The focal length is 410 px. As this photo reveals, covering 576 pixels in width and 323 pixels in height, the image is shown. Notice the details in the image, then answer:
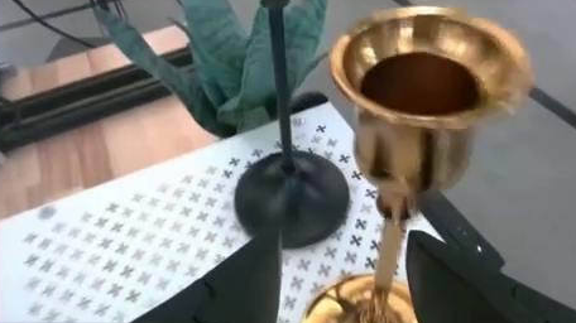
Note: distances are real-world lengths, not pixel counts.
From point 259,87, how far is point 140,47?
0.091 m

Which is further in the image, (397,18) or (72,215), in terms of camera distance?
(72,215)

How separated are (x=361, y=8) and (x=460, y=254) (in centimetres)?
247.9

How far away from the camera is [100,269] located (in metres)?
0.225

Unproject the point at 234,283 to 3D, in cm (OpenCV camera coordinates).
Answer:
(-0.9, 2.2, 7.2)

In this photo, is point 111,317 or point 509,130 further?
point 509,130

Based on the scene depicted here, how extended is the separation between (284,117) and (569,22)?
2.553 m

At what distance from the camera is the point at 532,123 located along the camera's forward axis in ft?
5.430

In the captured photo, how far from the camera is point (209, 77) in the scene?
0.332 m

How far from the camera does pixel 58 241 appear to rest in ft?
0.787

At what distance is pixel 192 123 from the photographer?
1.758 feet

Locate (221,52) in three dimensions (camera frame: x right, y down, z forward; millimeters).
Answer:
(-51, -85, 324)

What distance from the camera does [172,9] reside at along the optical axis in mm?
2521

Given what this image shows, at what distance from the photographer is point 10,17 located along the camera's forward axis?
2.562 meters

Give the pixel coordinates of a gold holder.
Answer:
(408,199)

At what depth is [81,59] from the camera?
25.51 inches

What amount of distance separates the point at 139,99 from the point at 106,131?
6.3cm

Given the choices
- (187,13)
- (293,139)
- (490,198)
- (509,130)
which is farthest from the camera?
(509,130)
